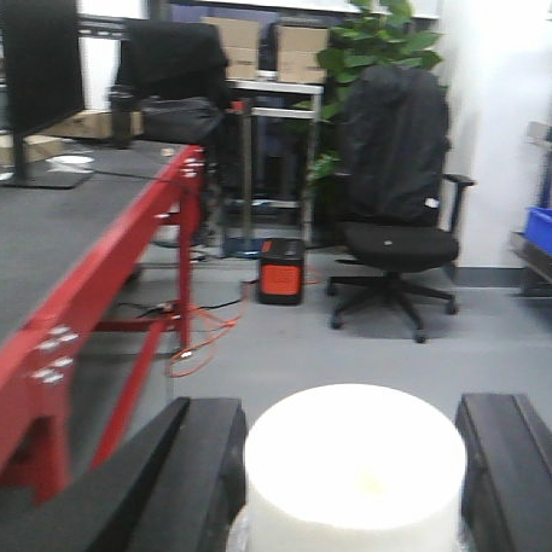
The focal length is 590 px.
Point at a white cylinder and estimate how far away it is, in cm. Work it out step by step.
Position in the image: (354, 477)
Edge pixels: (248, 481), (462, 481)
Size in the image = 462 - 248 = 214 px
Real size: about 3.3 cm
Distance = focal length * real size / size in the image = 590 * 3.3 / 214 = 9.1 cm
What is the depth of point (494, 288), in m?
3.574
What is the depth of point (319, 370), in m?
2.505
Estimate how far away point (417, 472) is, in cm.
9.6
